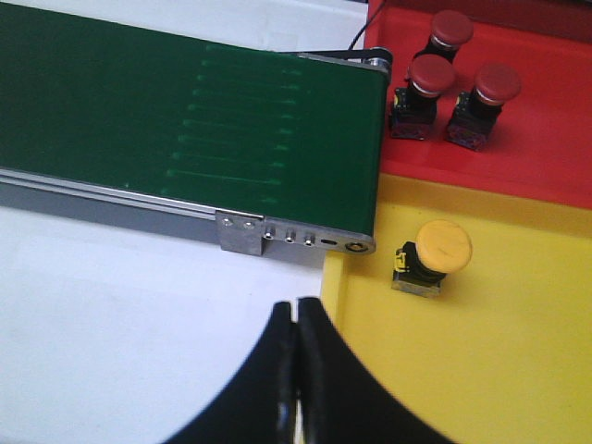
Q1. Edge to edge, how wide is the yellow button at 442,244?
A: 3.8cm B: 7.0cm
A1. A

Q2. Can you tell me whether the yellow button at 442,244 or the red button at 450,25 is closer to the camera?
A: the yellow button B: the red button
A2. A

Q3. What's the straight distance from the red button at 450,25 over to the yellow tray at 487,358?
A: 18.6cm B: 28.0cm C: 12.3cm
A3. B

